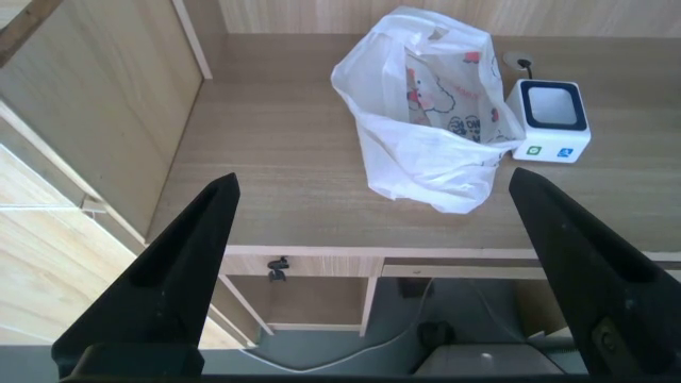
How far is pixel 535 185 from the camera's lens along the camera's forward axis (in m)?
0.113

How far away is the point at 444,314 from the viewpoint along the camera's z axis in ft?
3.468

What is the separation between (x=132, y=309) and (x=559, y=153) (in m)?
0.558

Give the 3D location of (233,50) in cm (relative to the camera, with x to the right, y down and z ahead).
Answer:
(-19.2, -28.0, 66.6)

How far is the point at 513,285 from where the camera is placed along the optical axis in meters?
1.112

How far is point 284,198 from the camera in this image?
481 mm

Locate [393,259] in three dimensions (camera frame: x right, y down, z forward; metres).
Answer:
(0.081, 0.084, 0.511)

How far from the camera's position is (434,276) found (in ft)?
1.848

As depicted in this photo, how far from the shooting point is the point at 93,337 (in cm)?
7.0

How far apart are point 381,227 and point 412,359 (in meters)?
0.696

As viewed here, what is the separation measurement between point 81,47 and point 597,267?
0.428m

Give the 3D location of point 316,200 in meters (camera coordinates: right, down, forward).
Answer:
(-0.027, 0.001, 0.479)

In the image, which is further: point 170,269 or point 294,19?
point 294,19

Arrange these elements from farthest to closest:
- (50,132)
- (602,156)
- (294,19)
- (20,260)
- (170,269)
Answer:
(294,19) → (602,156) → (20,260) → (50,132) → (170,269)

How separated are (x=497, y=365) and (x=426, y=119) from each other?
759mm

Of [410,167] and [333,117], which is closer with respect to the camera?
[410,167]

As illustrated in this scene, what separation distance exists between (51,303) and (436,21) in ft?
2.587

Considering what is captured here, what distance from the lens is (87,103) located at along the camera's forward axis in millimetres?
348

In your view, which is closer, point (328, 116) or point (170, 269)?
point (170, 269)

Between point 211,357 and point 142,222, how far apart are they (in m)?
0.721

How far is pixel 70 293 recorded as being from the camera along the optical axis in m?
0.573

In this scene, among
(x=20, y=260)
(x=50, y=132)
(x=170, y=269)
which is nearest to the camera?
(x=170, y=269)

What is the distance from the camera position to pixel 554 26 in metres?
0.661
